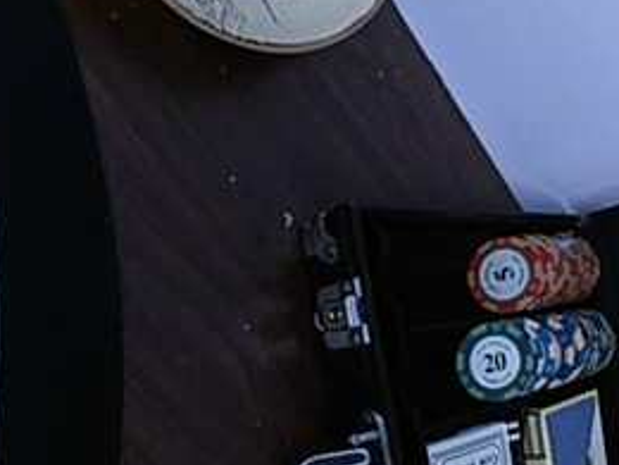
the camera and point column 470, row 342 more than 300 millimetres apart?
Yep.

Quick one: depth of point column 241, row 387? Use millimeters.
Depth: 308 millimetres.

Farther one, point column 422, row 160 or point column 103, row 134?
I'd go with point column 422, row 160.

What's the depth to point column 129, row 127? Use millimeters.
I'd estimate 300 millimetres.

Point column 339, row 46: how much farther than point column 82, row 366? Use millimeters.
It's 139 millimetres deeper.

